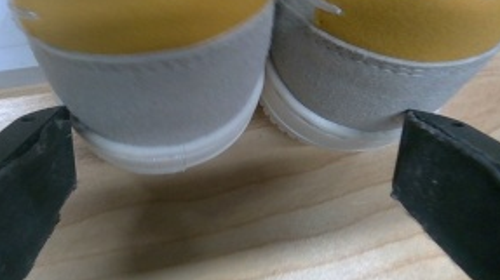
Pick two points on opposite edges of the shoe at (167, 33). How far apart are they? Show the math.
True size ~ 4.5 cm
Opposite edges: (27, 33), (269, 33)
Size in pixels = 269 - 27 = 242 px
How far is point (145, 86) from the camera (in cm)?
8.1
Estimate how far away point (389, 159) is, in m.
0.140
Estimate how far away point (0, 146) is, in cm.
7.2
